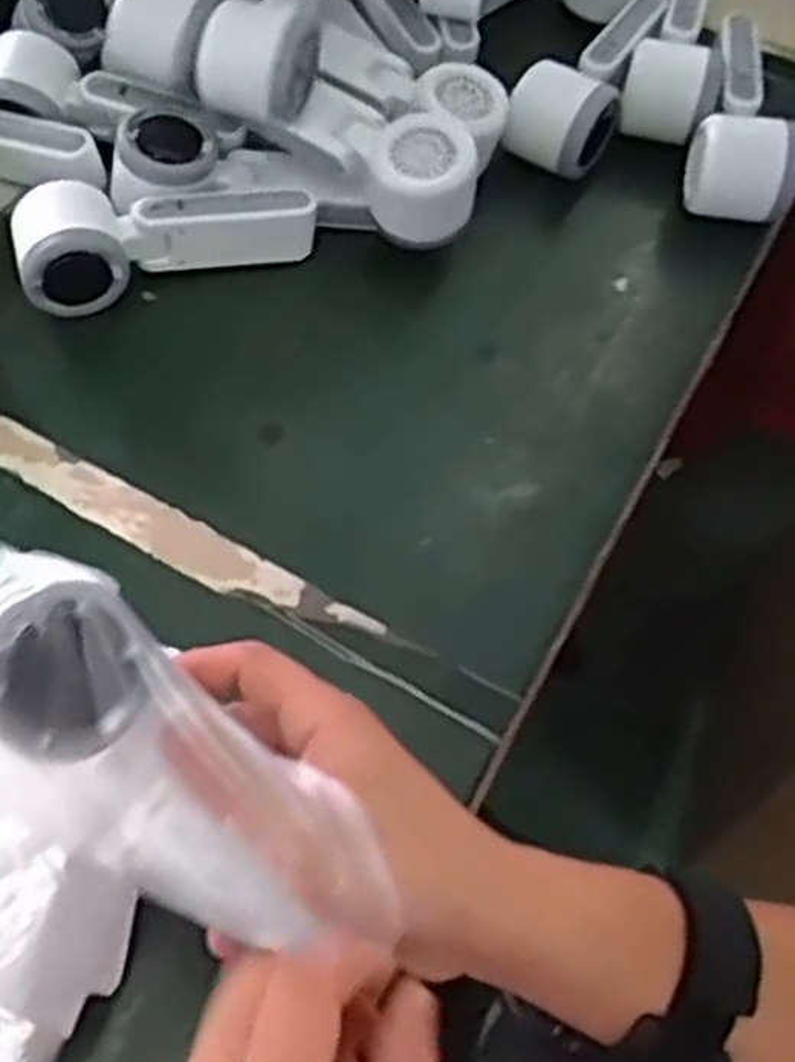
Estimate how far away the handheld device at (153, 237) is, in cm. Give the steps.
Edges: (13, 248), (313, 248)
Real size ≈ 17.0 cm
Apparent size = 313 - 13 = 300 px
Focal length ≈ 1140 px
Distance from the camera = focal length × real size / apparent size = 1140 × 17.0 / 300 = 64.6 cm
